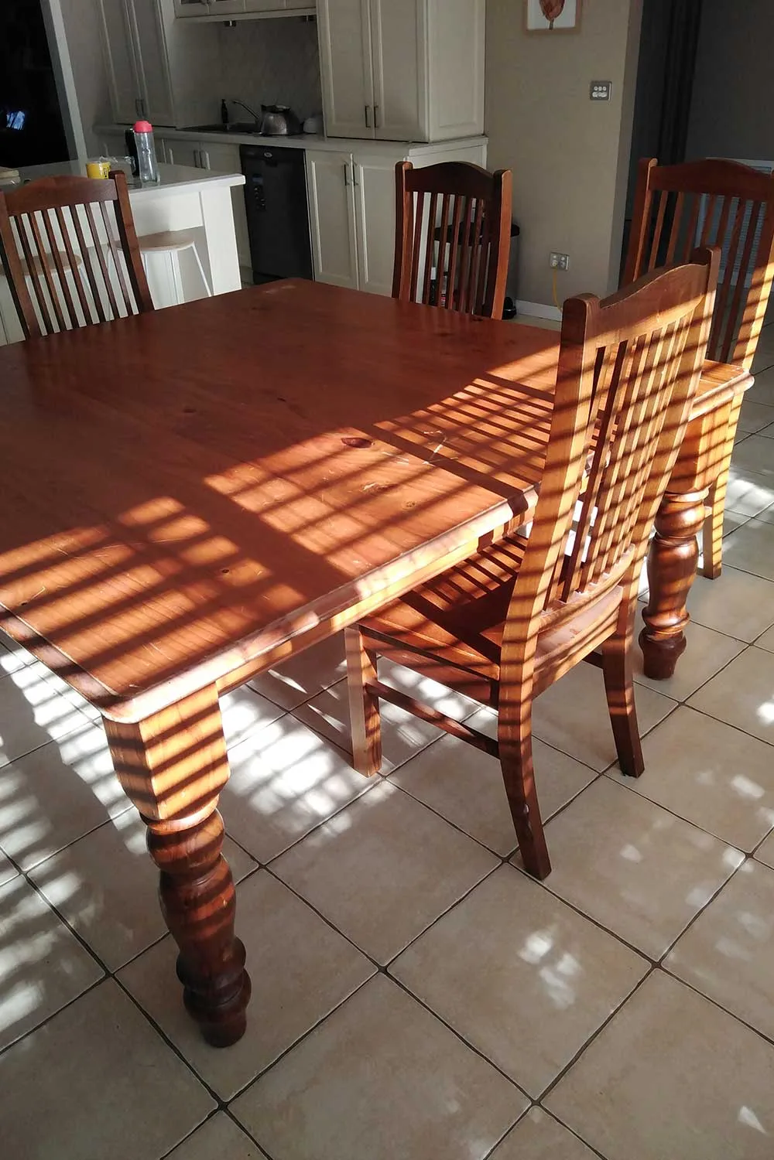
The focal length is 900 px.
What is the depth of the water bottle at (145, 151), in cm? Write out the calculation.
Opposite edges: (141, 120), (149, 183)
Actual size ~ 25.1 cm
Apparent size = sqrt((149 - 141)**2 + (183 - 120)**2) = 64 px
Depth = focal length * actual size / apparent size = 900 * 25.1 / 64 = 353.0 cm
